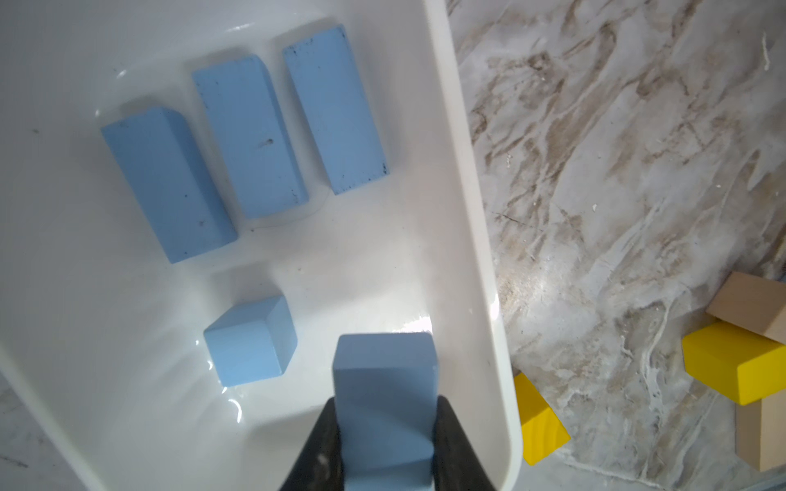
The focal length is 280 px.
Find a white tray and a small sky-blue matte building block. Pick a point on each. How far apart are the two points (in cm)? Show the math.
White tray: at (375, 258), depth ≈ 15.2 cm
Small sky-blue matte building block: at (252, 338), depth ≈ 13.0 cm
Gap across the image ≈ 6.6 cm
Depth gap = 15.2 − 13.0 = 2.2 cm
Total distance = √(gap across the image² + depth gap²) = √(6.6² + 2.2²) = 7.0 cm
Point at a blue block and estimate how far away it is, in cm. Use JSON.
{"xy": [151, 142], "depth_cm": 11.8}
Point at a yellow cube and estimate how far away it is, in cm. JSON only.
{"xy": [544, 433], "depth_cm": 15.9}
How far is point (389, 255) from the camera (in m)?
0.153
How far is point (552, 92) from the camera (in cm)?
14.3
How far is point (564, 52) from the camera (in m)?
0.139
